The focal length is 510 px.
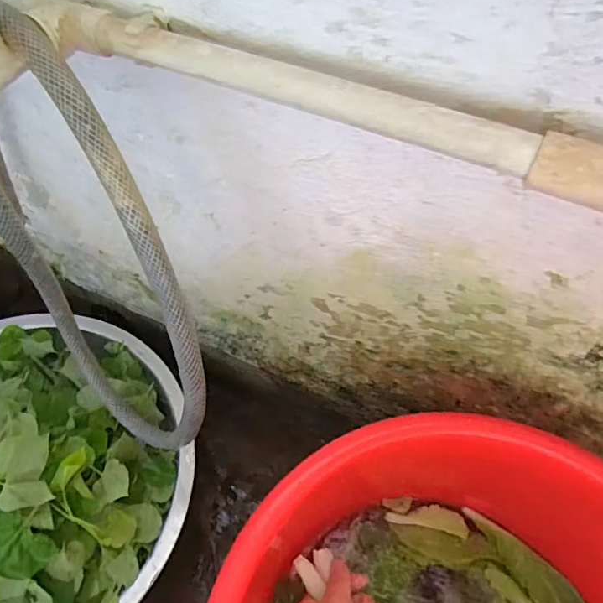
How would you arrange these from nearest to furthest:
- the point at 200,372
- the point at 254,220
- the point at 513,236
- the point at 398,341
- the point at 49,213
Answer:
1. the point at 513,236
2. the point at 200,372
3. the point at 254,220
4. the point at 398,341
5. the point at 49,213

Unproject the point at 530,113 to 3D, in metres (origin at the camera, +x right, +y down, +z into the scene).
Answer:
(0.109, -0.090, 0.254)

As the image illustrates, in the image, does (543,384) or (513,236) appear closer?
(513,236)

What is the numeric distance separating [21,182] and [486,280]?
50.1cm

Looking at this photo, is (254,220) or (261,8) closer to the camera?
(261,8)

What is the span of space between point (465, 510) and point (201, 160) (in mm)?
399

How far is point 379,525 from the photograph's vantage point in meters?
0.471

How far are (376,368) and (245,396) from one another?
0.371 m

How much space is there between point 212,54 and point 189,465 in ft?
1.479

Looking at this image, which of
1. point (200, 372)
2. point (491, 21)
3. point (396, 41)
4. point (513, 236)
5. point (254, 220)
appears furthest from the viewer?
point (254, 220)

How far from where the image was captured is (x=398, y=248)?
0.369m

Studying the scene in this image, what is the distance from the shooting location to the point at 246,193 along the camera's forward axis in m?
0.400

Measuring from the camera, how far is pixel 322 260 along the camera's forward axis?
0.419 m

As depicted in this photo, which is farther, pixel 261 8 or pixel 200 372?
pixel 200 372

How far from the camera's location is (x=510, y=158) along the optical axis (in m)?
0.240

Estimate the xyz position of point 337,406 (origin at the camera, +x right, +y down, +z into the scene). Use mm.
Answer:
(45, 134, 646)

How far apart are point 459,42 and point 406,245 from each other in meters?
0.146

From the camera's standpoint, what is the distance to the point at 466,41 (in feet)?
0.790

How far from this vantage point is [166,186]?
44.6cm

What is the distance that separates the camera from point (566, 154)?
230 millimetres

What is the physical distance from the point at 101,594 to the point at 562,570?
453 mm

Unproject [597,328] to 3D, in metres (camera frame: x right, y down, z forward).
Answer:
(0.192, 0.018, 0.345)

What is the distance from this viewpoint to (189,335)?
339 mm
